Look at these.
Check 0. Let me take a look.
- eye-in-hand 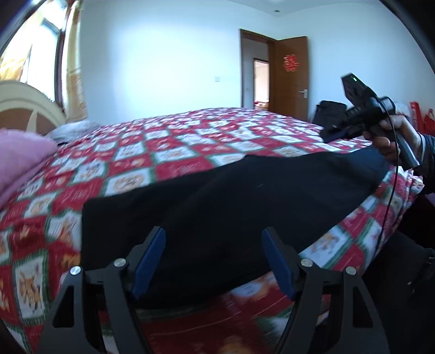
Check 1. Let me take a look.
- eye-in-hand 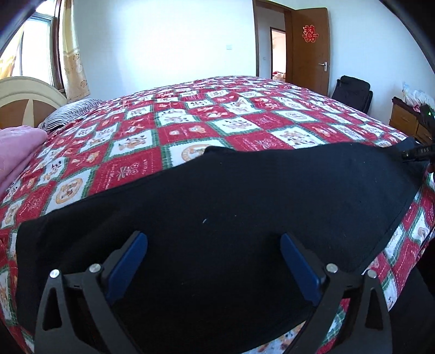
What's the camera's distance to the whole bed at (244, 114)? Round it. It's about 0.4 meters away.
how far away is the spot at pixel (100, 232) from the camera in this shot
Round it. I'd estimate 0.1 meters.
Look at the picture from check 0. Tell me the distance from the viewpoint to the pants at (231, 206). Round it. Depth: 0.2 meters.
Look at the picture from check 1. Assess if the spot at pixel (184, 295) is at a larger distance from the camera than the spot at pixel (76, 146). No
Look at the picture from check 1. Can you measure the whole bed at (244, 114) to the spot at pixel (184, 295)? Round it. About 0.4 meters, straight-line.
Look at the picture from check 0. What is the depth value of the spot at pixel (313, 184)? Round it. Approximately 0.2 meters.
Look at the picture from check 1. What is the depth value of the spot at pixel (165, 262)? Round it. The depth is 0.1 meters.
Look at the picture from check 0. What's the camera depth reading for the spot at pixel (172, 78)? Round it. 2.0 meters, roughly.
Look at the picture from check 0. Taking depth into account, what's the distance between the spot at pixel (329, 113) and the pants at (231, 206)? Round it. My estimate is 2.7 meters.
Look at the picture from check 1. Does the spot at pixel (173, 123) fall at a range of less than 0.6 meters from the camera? Yes
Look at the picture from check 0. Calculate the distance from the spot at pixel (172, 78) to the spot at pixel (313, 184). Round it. I'd say 2.4 meters.
